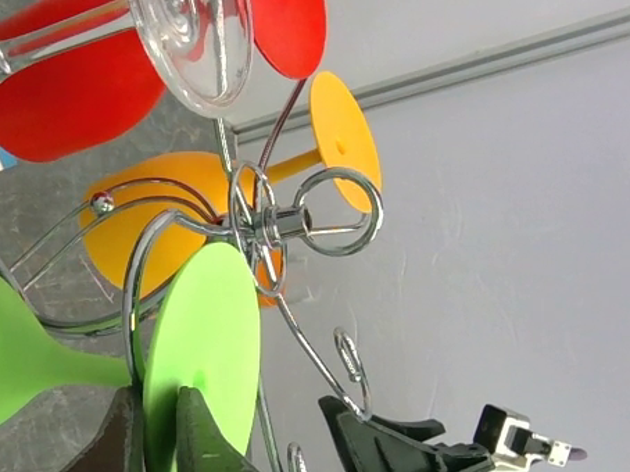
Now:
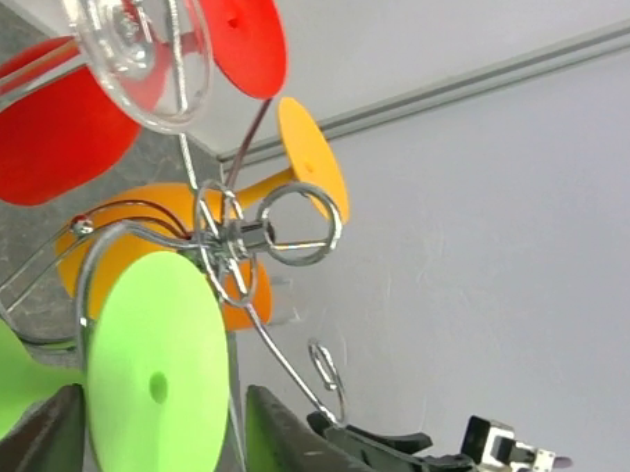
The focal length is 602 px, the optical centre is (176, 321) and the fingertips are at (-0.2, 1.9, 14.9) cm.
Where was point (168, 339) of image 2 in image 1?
[217, 337]
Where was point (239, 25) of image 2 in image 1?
out of view
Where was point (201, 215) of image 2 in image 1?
[236, 200]
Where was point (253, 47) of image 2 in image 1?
[292, 21]
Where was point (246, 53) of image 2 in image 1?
[285, 27]
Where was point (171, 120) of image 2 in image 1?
[213, 102]
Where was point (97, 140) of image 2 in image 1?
[119, 111]
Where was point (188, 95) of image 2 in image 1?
[228, 73]
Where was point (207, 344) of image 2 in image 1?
[246, 344]
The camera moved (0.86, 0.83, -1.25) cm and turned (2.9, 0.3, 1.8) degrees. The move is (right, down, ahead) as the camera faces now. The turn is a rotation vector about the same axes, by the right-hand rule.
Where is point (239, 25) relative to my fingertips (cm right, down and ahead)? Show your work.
Same point in image 1: out of view, so can't triangulate
Depth ≈ 26.2 cm
Right of the camera = (x − centre x) × depth ÷ focal length = (239 − 176) × 26.2 ÷ 602 = 2.7 cm
Down from the camera = (y − centre y) × depth ÷ focal length = (25 − 321) × 26.2 ÷ 602 = -12.9 cm
Offset = (right, down, depth) − fingertips = (2.7, -12.9, 26.2) − (-0.2, 1.9, 14.9) = (2.9, -14.8, 11.3) cm
Would closing now pinch that exact spot? no
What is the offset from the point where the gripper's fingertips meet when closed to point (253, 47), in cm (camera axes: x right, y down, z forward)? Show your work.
Same point in image 1: (292, 21)
Lens distortion: small
Corrected for the turn = (292, 21) rotated by (-2.9, -0.3, -1.8) degrees = (277, 55)
Shift in x = 277 − 253 = 24 px
Pixels from centre = 277 − 176 = 101 px
Depth = (focal length × move right − pixels from centre × move ahead) ÷ shift = (602 × 0.86 − 101 × (-1.25)) ÷ 24 = (517.72 − (-126.25)) ÷ 24 = 643.97 ÷ 24 = 26.8 cm
Right of the camera = (x − centre x) × depth ÷ focal length = (253 − 176) × 26.8 ÷ 602 = 3.4 cm
Down from the camera = (y − centre y) × depth ÷ focal length = (47 − 321) × 26.8 ÷ 602 = -12.2 cm
Offset = (right, down, depth) − fingertips = (3.4, -12.2, 26.8) − (-0.2, 1.9, 14.9) = (3.6, -14.1, 11.9) cm
Would closing now pinch that exact spot? no
